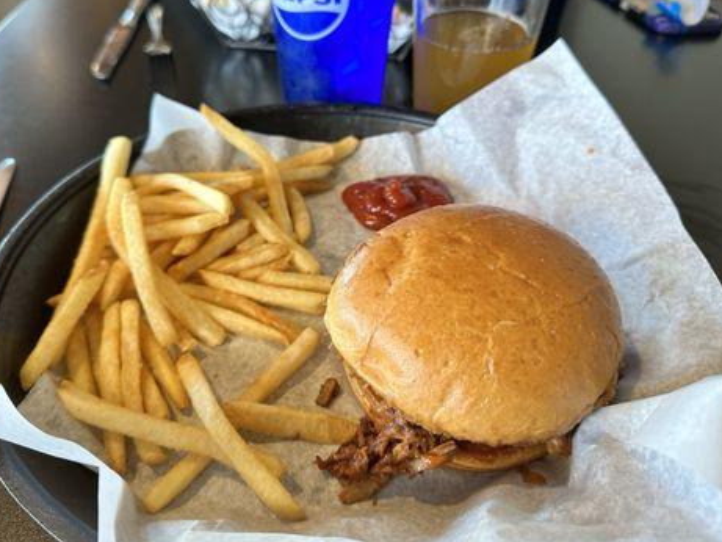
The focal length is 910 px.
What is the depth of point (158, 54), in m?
0.567
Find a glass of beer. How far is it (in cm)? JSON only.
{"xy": [476, 8], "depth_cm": 47.4}
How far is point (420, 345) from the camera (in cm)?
33.0
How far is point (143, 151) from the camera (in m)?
0.454
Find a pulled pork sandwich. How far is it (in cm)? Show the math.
Location: (467, 343)
Endpoints: (317, 459), (595, 265)
Apparent size = √((595 - 317)² + (459 - 265)²) = 339 px
Physical size ≈ 12.6 cm
Distance from the camera = focal length · physical size / apparent size = 910 · 12.6 / 339 = 33.8 cm
